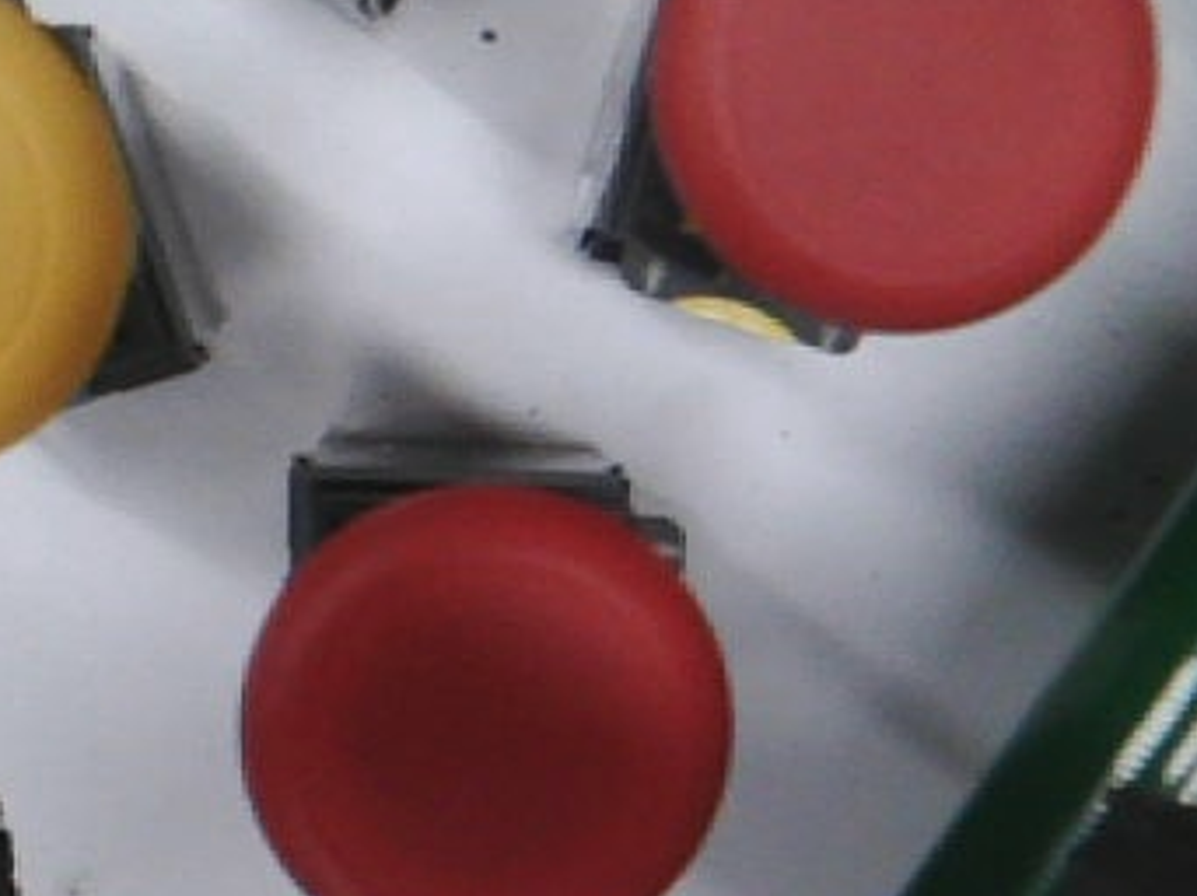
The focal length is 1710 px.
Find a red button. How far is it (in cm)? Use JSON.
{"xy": [488, 722], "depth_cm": 13.0}
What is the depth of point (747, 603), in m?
0.21
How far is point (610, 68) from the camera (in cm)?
19.7
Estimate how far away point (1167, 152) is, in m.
0.20
